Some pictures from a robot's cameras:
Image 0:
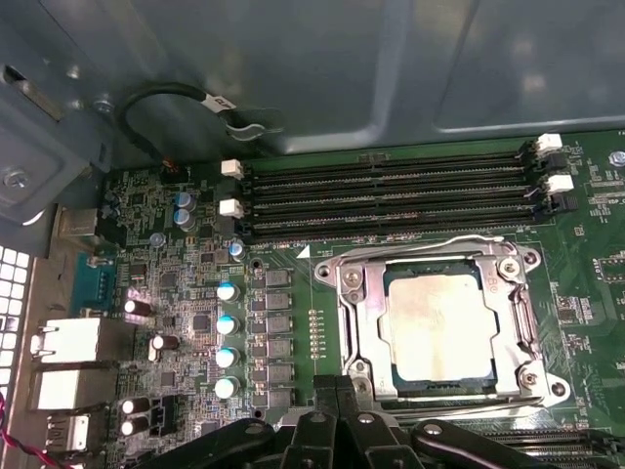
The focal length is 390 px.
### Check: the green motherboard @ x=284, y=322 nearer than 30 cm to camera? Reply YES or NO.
YES.

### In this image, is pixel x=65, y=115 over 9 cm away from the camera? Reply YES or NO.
YES.

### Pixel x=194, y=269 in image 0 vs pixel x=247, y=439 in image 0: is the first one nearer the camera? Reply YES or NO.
NO.

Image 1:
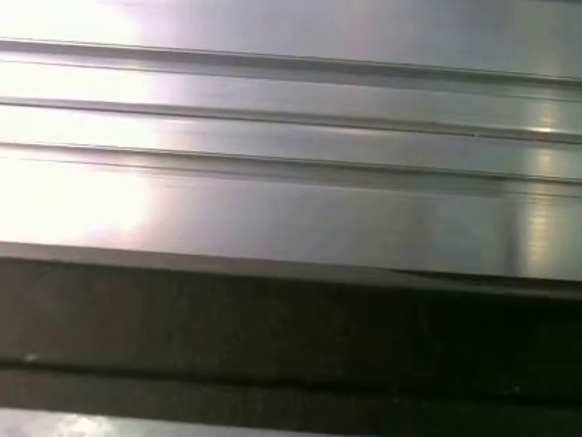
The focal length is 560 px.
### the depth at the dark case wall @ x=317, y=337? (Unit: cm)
~3.3 cm.

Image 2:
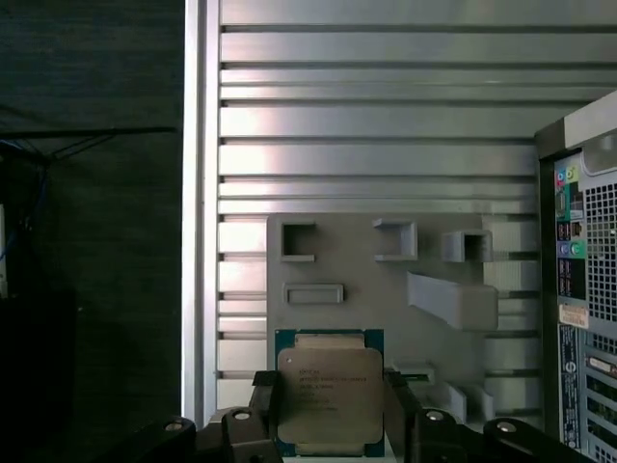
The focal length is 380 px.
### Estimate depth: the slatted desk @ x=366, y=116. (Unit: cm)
~39.6 cm.

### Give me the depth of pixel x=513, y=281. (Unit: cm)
~38.9 cm.

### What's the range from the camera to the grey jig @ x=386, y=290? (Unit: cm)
~38.3 cm.

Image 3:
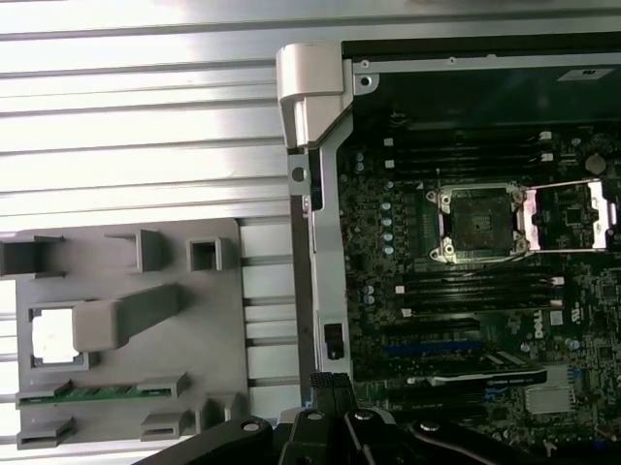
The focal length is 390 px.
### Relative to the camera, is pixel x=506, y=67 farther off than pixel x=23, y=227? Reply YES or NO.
NO.

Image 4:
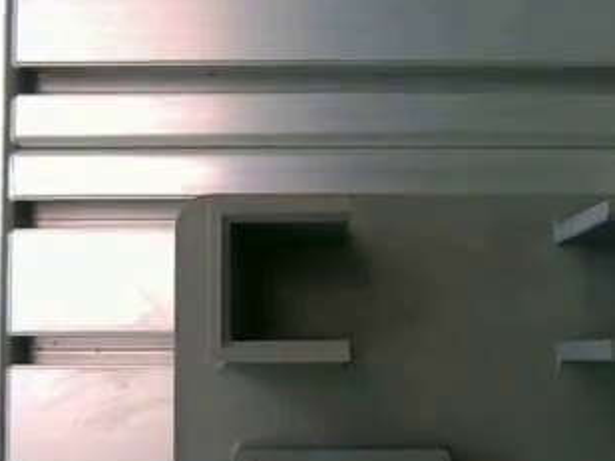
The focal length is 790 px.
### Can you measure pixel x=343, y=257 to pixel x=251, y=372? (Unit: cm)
~4.1 cm.

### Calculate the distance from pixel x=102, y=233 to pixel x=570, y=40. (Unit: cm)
~15.0 cm.

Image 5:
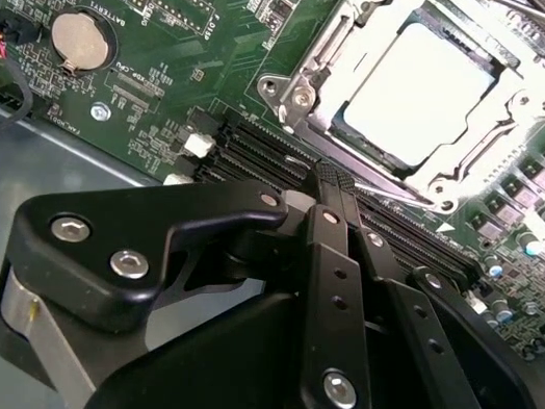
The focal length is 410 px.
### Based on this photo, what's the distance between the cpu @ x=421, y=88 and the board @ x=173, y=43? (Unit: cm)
~9.3 cm.

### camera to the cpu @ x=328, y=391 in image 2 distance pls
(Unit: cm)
~15.2 cm.

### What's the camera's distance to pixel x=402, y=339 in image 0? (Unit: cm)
~16.3 cm.

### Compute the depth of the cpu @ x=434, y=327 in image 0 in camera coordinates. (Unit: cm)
~16.3 cm.

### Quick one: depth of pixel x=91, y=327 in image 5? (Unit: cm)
~7.1 cm.

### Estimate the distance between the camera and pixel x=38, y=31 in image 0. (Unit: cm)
~11.9 cm.

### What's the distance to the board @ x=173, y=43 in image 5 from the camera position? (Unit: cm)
~15.6 cm.

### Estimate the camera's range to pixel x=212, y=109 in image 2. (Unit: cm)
~39.6 cm.

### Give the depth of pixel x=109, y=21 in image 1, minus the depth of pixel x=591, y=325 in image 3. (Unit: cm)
-13.6 cm.

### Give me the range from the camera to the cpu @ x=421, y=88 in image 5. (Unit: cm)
~14.9 cm.

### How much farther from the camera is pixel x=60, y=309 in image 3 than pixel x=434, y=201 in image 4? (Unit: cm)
12.8 cm.

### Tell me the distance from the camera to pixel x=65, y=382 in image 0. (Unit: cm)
~14.8 cm.

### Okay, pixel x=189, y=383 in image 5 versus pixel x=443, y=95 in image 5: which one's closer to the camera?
Pixel x=189, y=383 in image 5.

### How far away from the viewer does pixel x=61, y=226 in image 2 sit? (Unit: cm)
~122.9 cm.

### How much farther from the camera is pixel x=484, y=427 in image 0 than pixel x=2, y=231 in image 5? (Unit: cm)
2.4 cm.

